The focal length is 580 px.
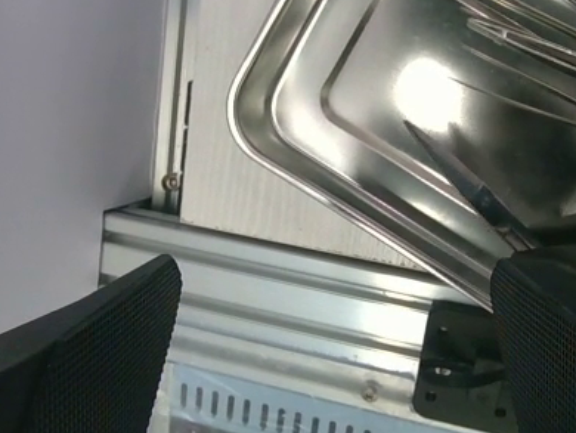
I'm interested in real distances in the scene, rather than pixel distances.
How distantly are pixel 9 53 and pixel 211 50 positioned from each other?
0.108 m

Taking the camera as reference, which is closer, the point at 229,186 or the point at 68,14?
the point at 68,14

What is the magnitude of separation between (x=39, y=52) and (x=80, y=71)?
0.033m

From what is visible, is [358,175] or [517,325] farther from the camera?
[358,175]

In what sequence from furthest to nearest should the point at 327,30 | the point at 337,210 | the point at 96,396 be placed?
the point at 327,30 > the point at 337,210 > the point at 96,396

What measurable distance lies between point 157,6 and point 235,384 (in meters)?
0.250

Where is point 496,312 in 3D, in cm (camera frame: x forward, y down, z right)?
(14.9, 2.5, 5.6)

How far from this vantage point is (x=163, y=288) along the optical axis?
0.143 m

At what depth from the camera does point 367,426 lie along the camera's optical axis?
1.164ft

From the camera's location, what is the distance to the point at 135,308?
12.4 cm

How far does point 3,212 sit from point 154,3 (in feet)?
0.536

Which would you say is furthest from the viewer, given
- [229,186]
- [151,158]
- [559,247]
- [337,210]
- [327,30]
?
[151,158]

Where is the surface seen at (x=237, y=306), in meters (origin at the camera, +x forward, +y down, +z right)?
(0.368, 0.056, -0.031)

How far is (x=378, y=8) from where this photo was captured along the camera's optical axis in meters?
0.305

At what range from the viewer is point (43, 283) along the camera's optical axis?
0.340 metres

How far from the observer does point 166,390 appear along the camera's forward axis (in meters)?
0.393

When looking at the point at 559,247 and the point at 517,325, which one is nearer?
the point at 517,325

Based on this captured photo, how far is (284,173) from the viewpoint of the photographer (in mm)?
294

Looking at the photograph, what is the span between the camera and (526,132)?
294mm

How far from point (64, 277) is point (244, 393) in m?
0.133

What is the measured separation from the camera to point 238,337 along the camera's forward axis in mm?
371

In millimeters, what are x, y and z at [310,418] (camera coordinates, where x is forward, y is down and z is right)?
(366, 127, 15)

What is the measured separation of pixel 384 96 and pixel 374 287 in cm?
11.1
